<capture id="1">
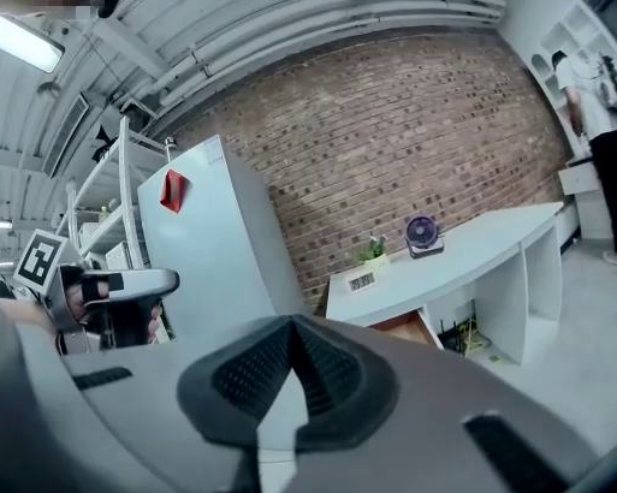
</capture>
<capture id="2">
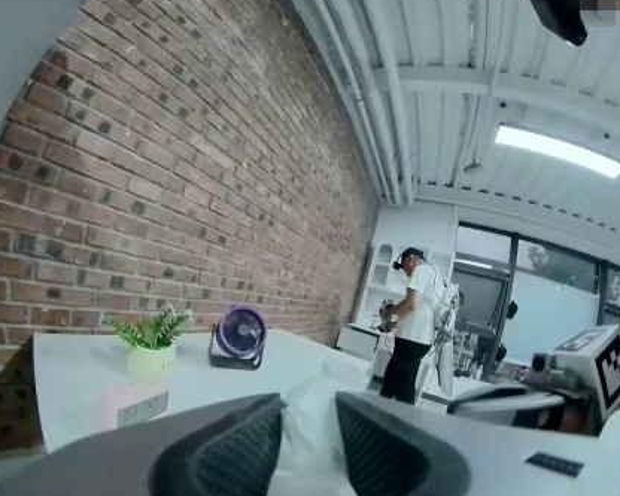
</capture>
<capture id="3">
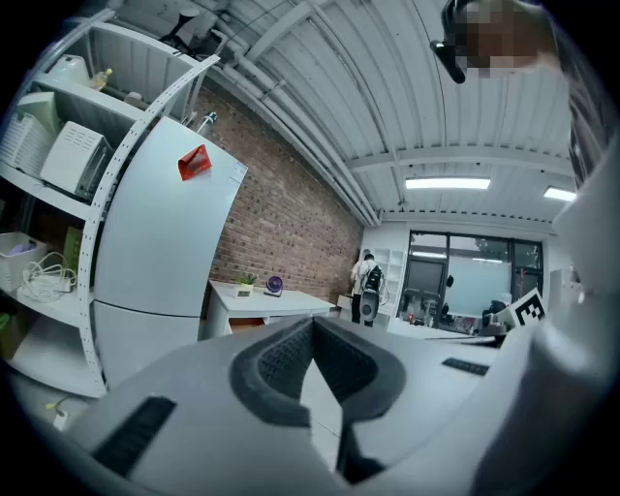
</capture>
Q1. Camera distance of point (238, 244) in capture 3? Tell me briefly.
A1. Around 1319 mm.

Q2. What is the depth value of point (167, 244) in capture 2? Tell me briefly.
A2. 688 mm.

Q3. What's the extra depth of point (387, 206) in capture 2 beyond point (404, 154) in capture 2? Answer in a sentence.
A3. Point (387, 206) in capture 2 is 1176 mm farther back.

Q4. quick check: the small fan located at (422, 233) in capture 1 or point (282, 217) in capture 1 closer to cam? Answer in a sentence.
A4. The small fan located at (422, 233) in capture 1 is nearer the lens.

